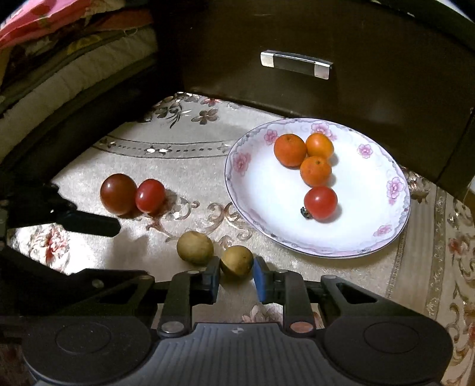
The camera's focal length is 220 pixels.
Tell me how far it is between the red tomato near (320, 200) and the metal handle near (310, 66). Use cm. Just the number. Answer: 15.8
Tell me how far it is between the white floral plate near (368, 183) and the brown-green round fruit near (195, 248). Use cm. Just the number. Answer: 18.3
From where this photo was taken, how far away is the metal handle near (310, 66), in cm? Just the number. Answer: 20.1
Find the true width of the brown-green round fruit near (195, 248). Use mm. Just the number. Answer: 30
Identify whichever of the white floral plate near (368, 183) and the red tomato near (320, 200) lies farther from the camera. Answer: white floral plate
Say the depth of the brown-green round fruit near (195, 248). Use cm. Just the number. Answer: 16.2
